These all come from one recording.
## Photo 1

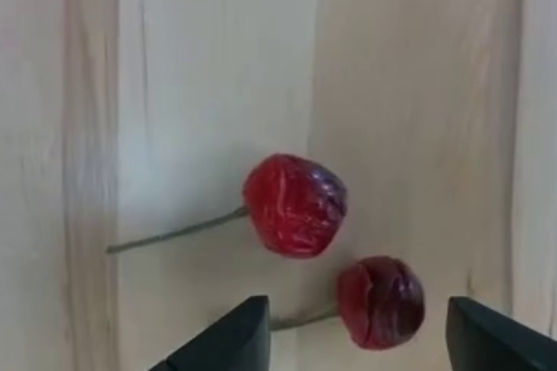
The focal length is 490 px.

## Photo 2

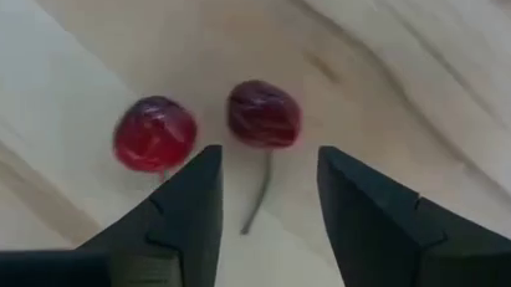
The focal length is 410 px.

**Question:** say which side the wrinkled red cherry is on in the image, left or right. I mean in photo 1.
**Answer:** right

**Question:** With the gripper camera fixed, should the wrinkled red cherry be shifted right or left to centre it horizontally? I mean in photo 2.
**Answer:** right

